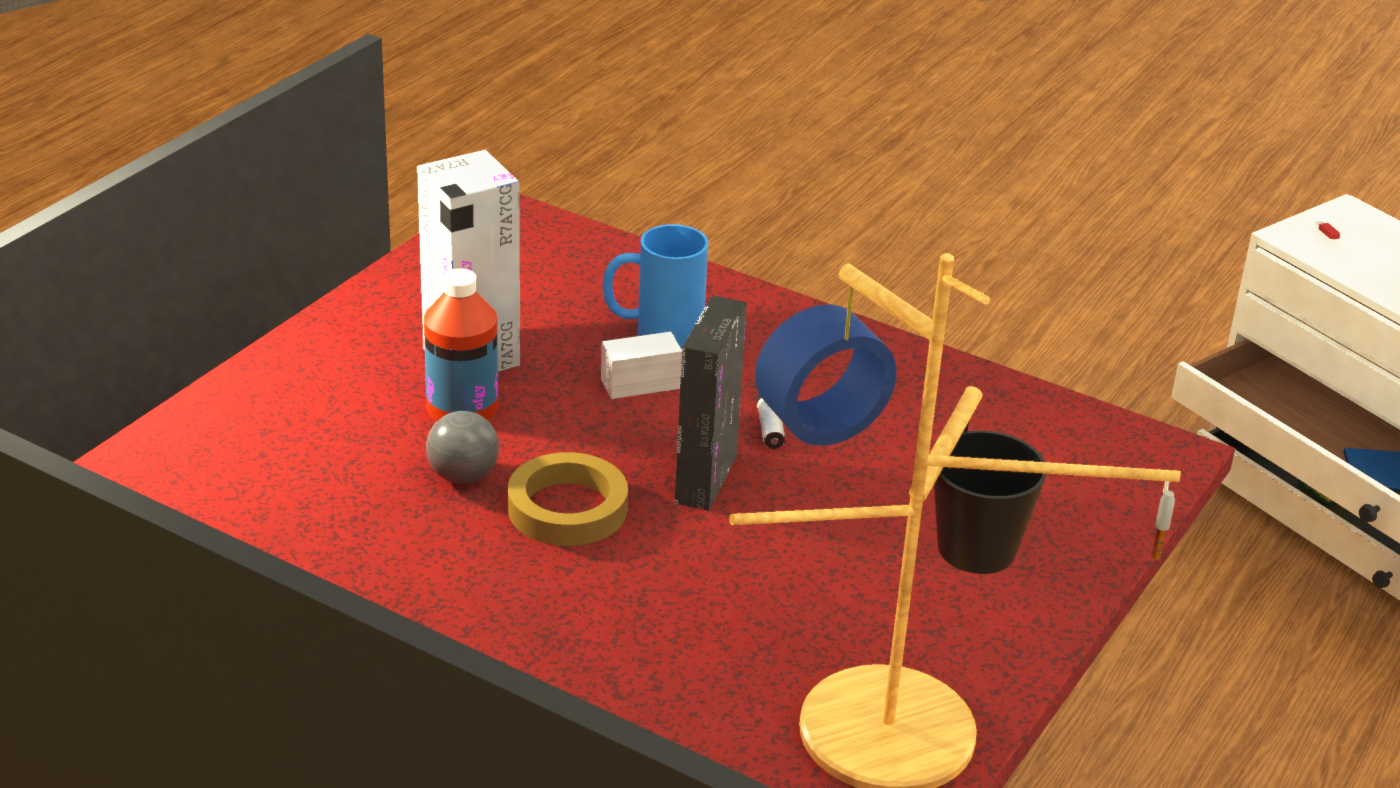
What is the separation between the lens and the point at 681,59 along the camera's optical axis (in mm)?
4814

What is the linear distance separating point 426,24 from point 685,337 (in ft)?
9.504

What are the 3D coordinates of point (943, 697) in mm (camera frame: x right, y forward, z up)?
(197, 1763, -246)

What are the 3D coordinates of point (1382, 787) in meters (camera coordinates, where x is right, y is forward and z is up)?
(0.947, 3.018, -0.546)

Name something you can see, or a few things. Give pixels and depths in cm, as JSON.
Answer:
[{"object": "cup", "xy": [985, 519], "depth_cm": 162.5}, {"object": "bottle", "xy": [461, 350], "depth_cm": 202.0}]

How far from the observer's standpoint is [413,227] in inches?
163.78

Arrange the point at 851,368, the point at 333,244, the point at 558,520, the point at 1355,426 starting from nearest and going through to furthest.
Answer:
the point at 851,368 → the point at 558,520 → the point at 333,244 → the point at 1355,426

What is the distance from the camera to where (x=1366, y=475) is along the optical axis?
3206 mm

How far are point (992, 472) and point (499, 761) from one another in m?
0.483

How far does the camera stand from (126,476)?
1.981 m

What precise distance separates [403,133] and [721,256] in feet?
2.585

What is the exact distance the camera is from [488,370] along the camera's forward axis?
204.8 centimetres

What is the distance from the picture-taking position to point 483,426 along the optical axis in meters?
1.966

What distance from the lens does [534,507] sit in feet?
6.333

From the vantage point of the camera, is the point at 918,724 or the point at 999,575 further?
the point at 999,575

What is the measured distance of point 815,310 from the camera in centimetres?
163.2

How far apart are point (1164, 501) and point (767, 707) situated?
1.266 feet

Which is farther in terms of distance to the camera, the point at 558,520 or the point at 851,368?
the point at 558,520
